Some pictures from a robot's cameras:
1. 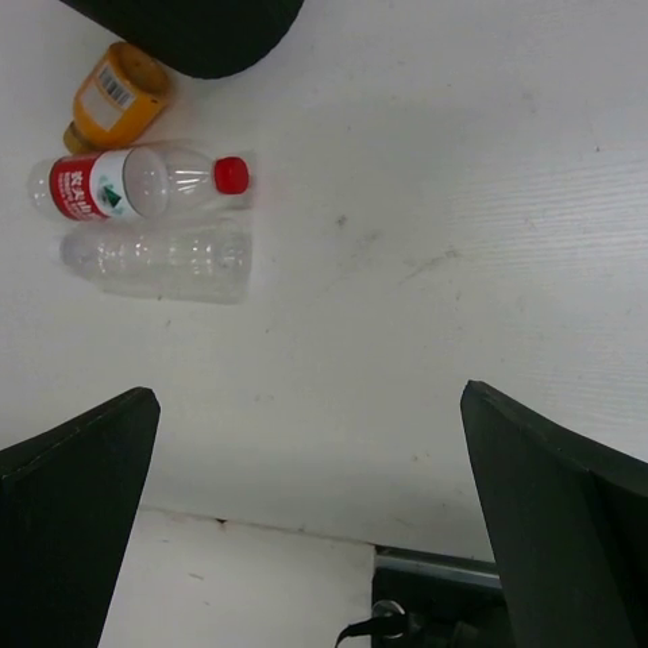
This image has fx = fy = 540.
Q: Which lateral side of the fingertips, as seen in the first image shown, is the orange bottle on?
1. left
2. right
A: 1.
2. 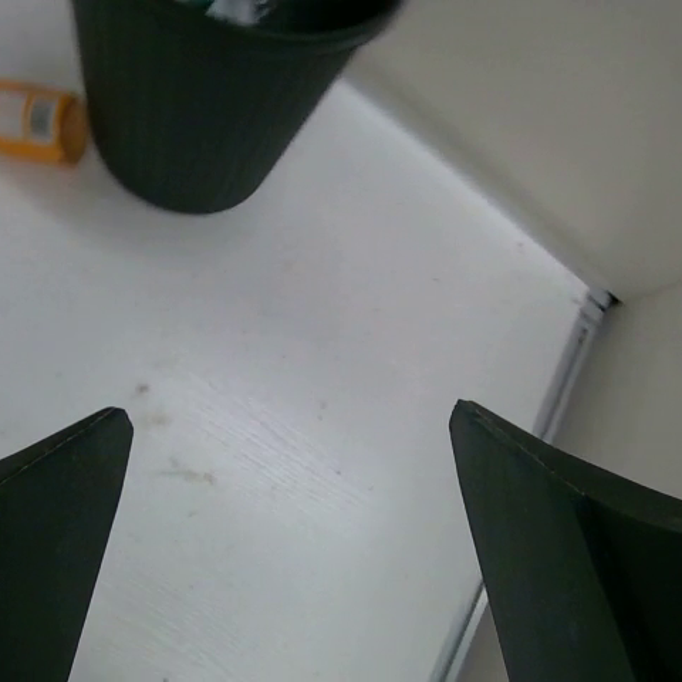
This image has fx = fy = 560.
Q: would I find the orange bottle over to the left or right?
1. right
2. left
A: 2.
